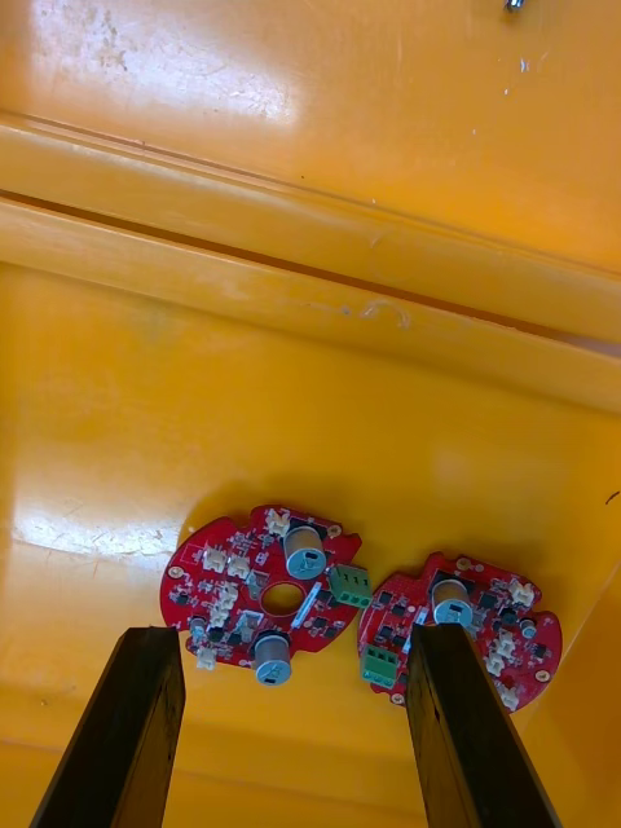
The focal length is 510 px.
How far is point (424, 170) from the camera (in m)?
0.175
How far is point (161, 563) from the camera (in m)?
0.232
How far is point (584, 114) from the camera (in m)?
0.169
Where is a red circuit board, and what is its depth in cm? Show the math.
Location: (186, 588)
Edge pixels: (162, 580), (329, 590)
Span in pixels = sqrt((329 - 162)**2 + (590 - 580)**2) = 167 px
True span ~ 7.3 cm
Distance = focal length * true span / span in pixels = 510 * 7.3 / 167 = 22.3 cm
